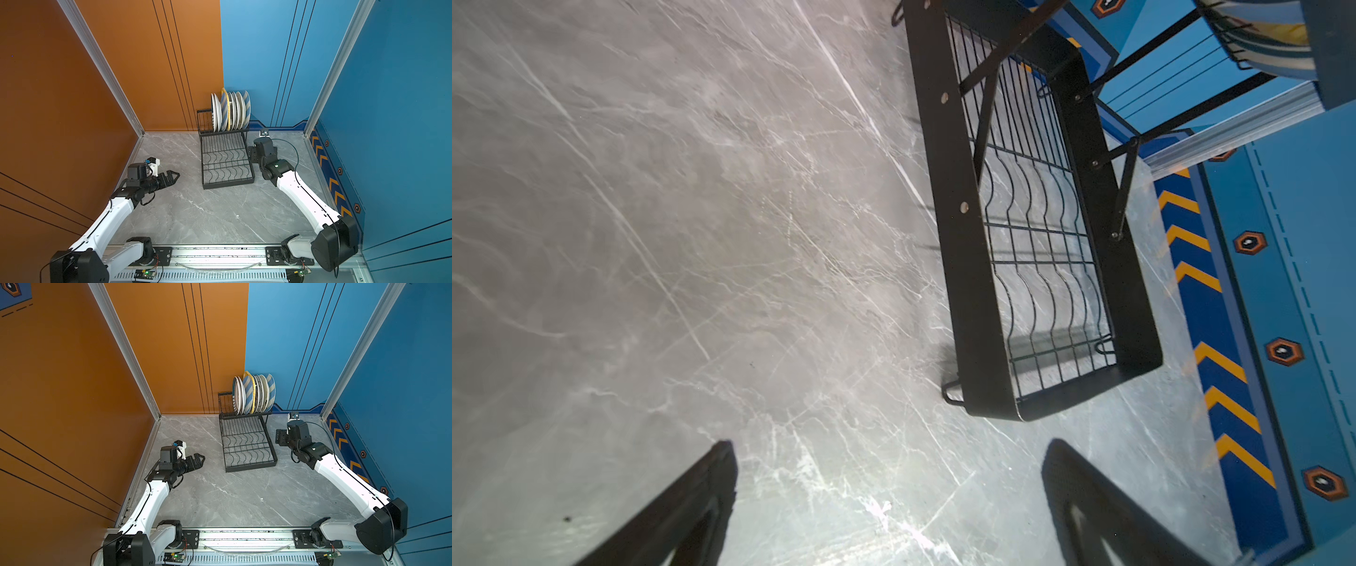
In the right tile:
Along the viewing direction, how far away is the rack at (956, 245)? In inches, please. 10.2 in
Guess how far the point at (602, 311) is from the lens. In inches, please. 6.7 in
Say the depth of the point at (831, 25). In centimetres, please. 29.9 cm
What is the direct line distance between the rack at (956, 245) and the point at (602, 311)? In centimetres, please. 23.0 cm
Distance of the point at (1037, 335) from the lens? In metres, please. 0.363 m
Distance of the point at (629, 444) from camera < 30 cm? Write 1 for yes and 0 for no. 1
